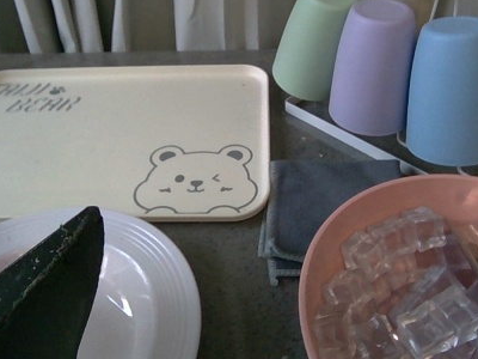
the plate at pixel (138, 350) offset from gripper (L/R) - left by 9 cm
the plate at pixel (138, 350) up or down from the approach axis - down
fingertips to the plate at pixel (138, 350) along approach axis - 11 cm
